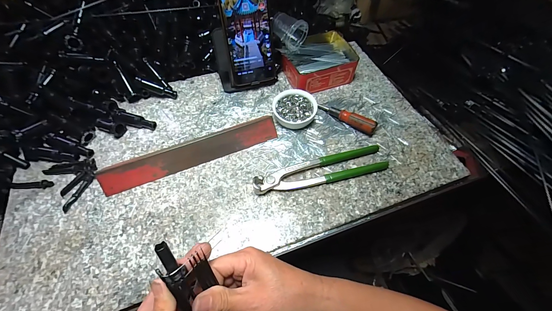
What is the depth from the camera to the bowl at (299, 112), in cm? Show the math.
Opposite edges: (271, 108), (318, 108)
Physical size across the line of sight ≈ 7.8 cm
Apparent size = 318 - 271 = 47 px
Focal length ≈ 240 px
Depth = focal length × physical size / apparent size = 240 × 7.8 / 47 = 39.8 cm
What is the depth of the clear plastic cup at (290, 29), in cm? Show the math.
Opposite edges: (271, 23), (306, 36)
Physical size across the line of sight ≈ 6.8 cm
Apparent size = √((306 - 271)² + (36 - 23)²) = 37 px
Depth = focal length × physical size / apparent size = 240 × 6.8 / 37 = 44.1 cm
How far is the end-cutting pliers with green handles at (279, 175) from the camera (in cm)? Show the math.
Opposite edges: (254, 193), (387, 162)
Physical size across the line of sight ≈ 20.0 cm
Apparent size = √((387 - 254)² + (193 - 162)²) = 137 px
Depth = focal length × physical size / apparent size = 240 × 20.0 / 137 = 35.0 cm
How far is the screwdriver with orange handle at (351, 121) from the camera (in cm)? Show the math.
Opposite edges: (318, 104), (374, 131)
Physical size across the line of sight ≈ 10.3 cm
Apparent size = √((374 - 318)² + (131 - 104)²) = 62 px
Depth = focal length × physical size / apparent size = 240 × 10.3 / 62 = 39.9 cm
